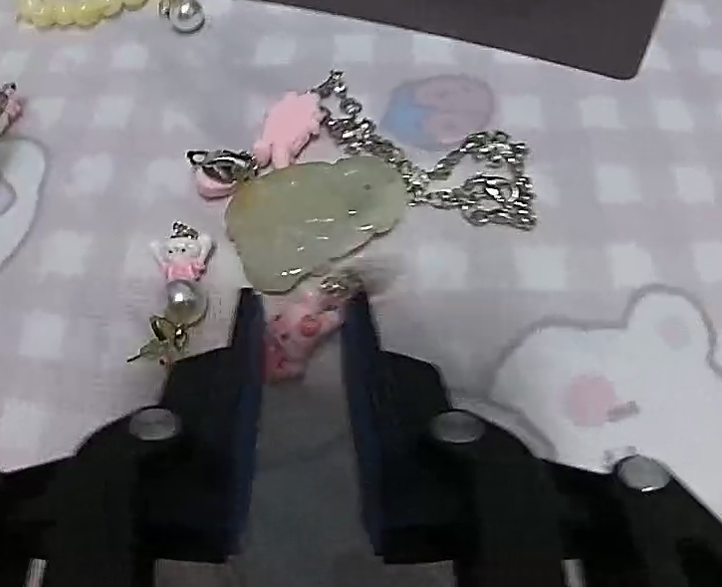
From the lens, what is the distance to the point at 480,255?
0.14m

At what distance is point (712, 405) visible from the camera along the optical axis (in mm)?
127

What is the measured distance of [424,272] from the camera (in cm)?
14.4

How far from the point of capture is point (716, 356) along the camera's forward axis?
132 mm

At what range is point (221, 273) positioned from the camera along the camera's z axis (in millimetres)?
145

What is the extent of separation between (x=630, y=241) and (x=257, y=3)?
5.43 inches

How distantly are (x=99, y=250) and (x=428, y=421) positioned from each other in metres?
0.10

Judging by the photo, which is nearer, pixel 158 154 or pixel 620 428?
pixel 620 428

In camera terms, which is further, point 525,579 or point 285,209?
point 285,209

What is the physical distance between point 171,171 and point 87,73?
0.179 feet

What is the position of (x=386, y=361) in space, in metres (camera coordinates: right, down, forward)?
(0.004, 0.011, 0.103)

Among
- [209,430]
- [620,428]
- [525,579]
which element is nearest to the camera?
[525,579]

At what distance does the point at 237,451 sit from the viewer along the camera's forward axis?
0.08 metres

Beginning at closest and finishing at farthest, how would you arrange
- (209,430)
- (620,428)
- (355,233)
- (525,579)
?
(525,579)
(209,430)
(620,428)
(355,233)

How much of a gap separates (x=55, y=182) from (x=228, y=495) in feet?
0.40

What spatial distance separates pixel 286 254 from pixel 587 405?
7.8 cm

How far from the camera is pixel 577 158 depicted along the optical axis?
0.512ft

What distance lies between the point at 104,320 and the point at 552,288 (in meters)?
0.11

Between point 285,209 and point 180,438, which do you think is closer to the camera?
point 180,438

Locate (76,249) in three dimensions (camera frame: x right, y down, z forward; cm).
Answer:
(-7.4, -0.9, 14.8)

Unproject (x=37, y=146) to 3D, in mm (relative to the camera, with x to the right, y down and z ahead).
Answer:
(-97, -41, 163)

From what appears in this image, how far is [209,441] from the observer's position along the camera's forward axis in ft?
0.28

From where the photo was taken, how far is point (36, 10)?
183 millimetres
